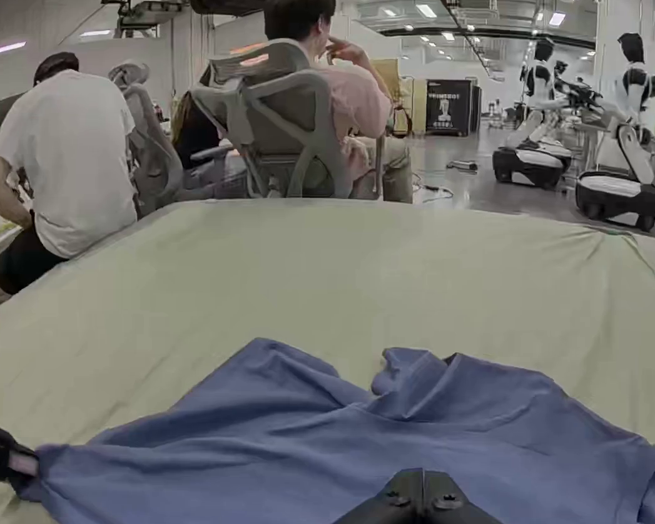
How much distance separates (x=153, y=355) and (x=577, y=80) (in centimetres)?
281.0

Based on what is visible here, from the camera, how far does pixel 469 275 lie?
57.3 cm

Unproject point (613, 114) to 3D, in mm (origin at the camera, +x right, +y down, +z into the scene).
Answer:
(1914, -1171, 1850)

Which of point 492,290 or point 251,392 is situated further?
point 492,290

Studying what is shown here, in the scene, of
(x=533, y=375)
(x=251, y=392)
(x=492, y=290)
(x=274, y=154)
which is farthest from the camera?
(x=274, y=154)

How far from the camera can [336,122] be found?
1078 mm

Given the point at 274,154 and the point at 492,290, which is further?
the point at 274,154

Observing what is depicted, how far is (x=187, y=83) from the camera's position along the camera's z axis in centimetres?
688.8

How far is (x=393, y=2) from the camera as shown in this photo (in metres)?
6.53

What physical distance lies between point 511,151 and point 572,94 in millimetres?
889

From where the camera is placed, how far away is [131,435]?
0.33 meters

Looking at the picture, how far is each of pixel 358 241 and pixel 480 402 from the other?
491 mm

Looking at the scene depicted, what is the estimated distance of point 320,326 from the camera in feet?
1.59

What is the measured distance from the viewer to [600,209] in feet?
6.84

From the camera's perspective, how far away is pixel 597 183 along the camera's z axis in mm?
2102

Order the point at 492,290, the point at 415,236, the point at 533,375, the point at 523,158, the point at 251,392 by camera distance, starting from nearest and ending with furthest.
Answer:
the point at 533,375
the point at 251,392
the point at 492,290
the point at 415,236
the point at 523,158

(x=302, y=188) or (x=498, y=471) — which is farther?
(x=302, y=188)

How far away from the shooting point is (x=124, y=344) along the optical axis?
1.692ft

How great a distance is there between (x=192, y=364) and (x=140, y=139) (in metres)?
1.47

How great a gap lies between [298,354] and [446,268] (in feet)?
1.05

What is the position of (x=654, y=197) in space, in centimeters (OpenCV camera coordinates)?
(228.5, -59.1, 180.2)

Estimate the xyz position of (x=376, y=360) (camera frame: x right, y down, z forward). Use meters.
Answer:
(0.055, 0.115, 0.406)

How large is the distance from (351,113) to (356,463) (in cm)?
100.6
